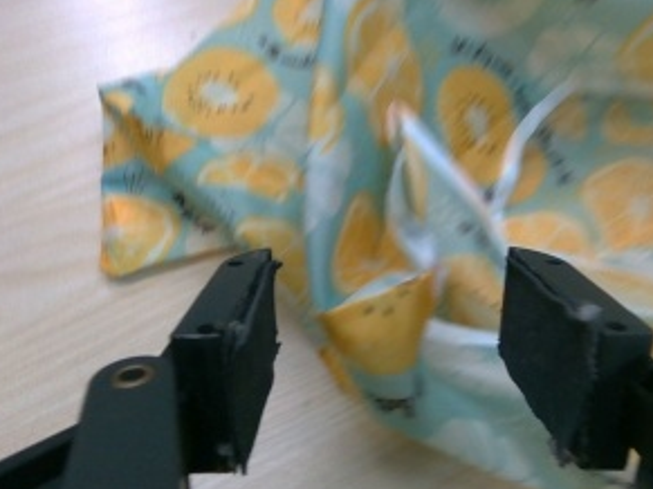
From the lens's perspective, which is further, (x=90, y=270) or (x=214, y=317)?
(x=90, y=270)

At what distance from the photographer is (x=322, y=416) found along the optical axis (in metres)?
0.162

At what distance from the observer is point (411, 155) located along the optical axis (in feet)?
0.523

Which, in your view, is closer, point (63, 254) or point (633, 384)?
point (633, 384)

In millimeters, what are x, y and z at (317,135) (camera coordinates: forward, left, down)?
(158, 3, -35)

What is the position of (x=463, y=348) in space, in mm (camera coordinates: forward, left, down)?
(143, -41, 31)

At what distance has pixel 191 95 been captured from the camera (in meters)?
0.224

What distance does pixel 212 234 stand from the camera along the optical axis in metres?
0.208

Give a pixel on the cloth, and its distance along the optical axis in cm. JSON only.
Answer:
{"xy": [571, 171], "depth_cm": 21.5}

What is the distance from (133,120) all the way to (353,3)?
0.112 meters

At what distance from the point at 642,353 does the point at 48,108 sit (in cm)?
29.5

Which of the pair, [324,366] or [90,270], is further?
[90,270]

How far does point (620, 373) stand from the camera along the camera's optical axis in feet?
0.224

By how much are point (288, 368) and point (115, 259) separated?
0.282 feet

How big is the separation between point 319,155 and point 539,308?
0.090 metres

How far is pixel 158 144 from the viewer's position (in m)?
0.213

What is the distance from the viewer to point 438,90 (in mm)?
207

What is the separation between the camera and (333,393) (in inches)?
6.54
